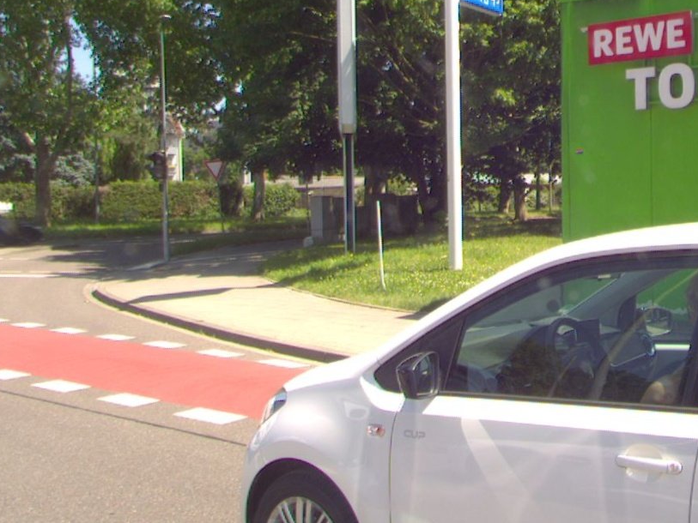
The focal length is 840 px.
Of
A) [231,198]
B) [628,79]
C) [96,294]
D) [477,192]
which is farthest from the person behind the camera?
[231,198]

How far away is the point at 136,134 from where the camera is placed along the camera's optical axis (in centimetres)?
6737

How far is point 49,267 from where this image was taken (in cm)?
2374

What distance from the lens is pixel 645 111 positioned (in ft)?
30.0

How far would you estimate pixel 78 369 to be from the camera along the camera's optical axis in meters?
8.80

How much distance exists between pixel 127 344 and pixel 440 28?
968 centimetres

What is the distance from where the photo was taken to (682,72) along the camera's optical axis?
8.69 m

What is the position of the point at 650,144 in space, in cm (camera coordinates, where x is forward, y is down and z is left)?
(916, -128, -344)

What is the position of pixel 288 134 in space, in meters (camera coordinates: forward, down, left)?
(22.42, -3.20, 1.46)

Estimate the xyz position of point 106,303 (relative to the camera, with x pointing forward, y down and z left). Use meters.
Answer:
(15.12, 0.64, 3.88)

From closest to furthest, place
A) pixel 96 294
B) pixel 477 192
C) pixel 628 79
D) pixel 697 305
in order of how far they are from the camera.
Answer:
pixel 697 305 → pixel 628 79 → pixel 96 294 → pixel 477 192

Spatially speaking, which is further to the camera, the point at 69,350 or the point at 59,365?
the point at 69,350

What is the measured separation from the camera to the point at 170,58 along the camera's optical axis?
153ft

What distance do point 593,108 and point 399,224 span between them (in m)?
19.7

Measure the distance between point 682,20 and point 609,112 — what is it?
135cm

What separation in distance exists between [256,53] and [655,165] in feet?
51.1

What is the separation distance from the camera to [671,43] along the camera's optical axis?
8.75m

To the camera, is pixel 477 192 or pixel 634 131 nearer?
pixel 634 131

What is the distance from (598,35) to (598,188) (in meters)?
1.74

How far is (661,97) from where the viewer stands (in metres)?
8.93

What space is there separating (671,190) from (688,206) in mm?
262

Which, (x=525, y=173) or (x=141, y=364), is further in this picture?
(x=525, y=173)

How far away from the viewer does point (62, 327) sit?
1181 centimetres
